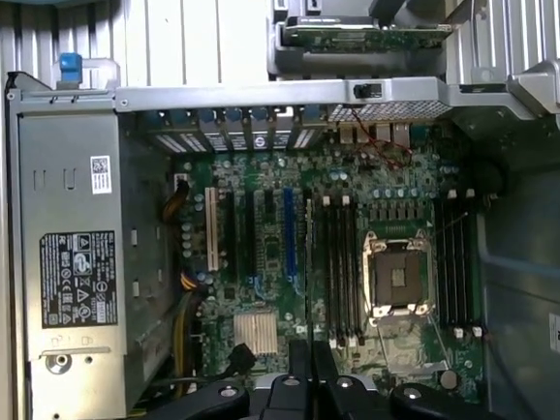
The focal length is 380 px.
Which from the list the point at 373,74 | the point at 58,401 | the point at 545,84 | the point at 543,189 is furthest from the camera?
the point at 373,74

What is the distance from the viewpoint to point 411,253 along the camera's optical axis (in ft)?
1.364

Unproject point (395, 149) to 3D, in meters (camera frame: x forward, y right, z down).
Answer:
(0.417, 0.127, -0.066)

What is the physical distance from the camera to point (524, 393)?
35.5 centimetres

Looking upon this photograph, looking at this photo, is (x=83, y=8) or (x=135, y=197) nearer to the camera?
(x=135, y=197)

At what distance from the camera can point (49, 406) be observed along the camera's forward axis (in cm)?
25.3

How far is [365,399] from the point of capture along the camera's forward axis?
0.090 metres

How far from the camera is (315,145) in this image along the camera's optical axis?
0.415m

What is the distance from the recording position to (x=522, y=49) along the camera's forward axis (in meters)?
0.450

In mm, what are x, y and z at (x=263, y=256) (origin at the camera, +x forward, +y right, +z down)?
(410, -18, 50)

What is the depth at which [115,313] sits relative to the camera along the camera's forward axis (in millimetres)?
256

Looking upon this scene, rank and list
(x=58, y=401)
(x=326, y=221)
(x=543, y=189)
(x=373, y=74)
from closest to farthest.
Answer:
(x=58, y=401) < (x=543, y=189) < (x=326, y=221) < (x=373, y=74)

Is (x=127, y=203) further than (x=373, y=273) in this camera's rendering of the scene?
No

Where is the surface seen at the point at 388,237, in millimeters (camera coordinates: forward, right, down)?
(416, 118, 30)

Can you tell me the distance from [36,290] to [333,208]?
0.277 meters

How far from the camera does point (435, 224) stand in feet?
1.373

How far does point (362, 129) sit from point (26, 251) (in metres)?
0.316

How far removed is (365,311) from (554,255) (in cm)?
18.3

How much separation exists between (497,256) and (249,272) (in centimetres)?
25.8

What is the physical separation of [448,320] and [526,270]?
0.103m

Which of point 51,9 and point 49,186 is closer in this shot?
point 49,186

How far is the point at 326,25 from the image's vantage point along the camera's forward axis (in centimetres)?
35.6

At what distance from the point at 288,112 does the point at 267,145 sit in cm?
8.6
